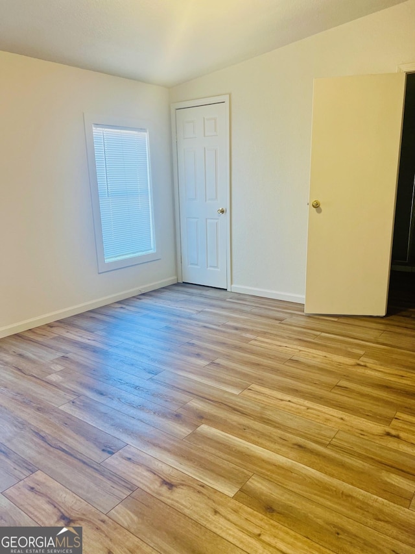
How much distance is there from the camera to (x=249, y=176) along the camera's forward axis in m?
4.23

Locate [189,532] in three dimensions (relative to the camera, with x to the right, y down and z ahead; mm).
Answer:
(-70, 961, 1459)

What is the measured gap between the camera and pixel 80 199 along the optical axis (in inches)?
153

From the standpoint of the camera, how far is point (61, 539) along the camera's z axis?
1.45 meters

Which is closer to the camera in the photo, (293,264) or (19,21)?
(19,21)

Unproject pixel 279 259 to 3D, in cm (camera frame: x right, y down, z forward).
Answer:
(78, -19, 420)

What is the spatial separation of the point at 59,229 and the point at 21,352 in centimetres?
123

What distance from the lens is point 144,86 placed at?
4.36 metres

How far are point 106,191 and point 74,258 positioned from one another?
0.79 metres

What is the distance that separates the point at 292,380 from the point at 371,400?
1.58 feet

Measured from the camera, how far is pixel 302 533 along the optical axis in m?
1.45

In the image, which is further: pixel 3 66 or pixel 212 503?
pixel 3 66

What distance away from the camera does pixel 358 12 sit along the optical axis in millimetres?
3209

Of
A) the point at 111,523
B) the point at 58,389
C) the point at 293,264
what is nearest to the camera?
the point at 111,523

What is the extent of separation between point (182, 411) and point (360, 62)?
10.7 ft

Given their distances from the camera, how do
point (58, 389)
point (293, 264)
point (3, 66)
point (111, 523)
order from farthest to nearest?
1. point (293, 264)
2. point (3, 66)
3. point (58, 389)
4. point (111, 523)

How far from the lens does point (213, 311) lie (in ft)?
13.0

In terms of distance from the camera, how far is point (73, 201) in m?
3.81

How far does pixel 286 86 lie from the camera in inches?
150

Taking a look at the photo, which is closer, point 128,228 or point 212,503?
point 212,503

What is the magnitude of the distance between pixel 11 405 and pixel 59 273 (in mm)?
1666

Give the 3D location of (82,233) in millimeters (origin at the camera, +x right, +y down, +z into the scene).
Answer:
(-1272, -440, 3932)

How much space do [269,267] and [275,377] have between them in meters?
1.88
